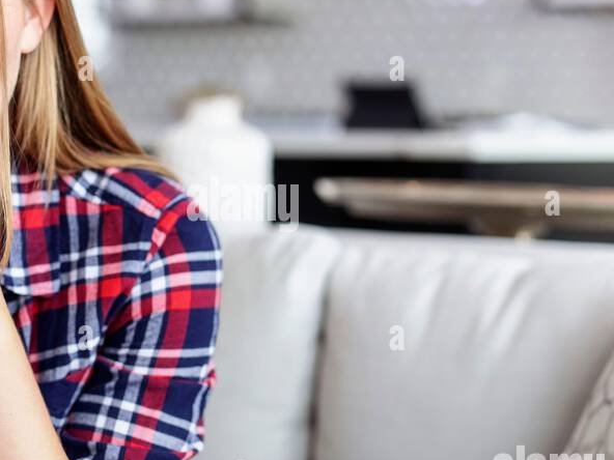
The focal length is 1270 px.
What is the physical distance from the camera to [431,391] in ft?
5.20

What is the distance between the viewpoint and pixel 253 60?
588 cm

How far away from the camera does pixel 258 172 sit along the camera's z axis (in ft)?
7.12

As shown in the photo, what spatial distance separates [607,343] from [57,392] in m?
0.69

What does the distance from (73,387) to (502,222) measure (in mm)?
1335

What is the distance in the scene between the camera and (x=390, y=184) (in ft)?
8.23

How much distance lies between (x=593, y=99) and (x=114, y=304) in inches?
171

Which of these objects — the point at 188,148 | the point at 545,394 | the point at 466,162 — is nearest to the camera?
the point at 545,394

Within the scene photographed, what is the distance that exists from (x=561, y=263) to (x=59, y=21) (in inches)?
30.4

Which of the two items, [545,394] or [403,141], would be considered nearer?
[545,394]

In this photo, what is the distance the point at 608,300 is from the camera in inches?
60.8

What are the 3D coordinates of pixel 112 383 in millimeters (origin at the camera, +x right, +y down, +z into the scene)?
(-170, 134, 1103)

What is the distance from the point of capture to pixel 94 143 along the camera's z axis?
1.23 metres

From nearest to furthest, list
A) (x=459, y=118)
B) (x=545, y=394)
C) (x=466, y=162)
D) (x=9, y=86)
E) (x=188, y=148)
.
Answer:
1. (x=9, y=86)
2. (x=545, y=394)
3. (x=188, y=148)
4. (x=466, y=162)
5. (x=459, y=118)

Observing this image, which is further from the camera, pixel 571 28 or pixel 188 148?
pixel 571 28

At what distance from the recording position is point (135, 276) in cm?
113

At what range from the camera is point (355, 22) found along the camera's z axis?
5656mm

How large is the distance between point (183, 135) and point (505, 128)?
258 centimetres

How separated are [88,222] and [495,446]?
626mm

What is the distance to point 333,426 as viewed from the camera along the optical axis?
1.65m

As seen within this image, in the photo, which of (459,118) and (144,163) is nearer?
(144,163)

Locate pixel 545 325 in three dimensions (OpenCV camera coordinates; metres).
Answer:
(0.29, 0.12, 1.56)

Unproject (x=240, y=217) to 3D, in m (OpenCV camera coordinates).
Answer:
(-0.11, -0.02, 2.11)
